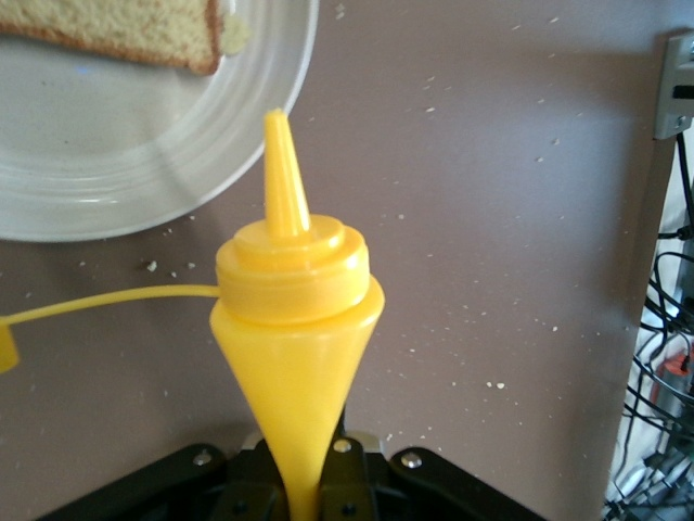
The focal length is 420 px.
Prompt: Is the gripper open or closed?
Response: Closed around an object

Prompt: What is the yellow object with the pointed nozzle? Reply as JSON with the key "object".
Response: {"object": "squeeze bottle"}

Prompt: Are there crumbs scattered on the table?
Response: Yes, there are crumbs scattered on the table.

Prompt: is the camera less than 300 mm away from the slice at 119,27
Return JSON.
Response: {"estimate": true}

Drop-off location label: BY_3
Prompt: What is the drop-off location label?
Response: The drop-off location label is BY_3.

